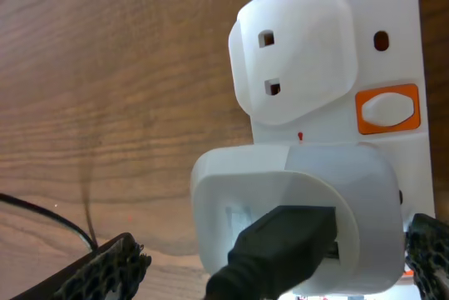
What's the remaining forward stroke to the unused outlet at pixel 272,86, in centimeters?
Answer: 3.6
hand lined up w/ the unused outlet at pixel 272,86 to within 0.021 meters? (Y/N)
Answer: N
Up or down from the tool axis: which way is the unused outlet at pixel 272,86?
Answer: up
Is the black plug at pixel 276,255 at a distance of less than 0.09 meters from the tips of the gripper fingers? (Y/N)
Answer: Y
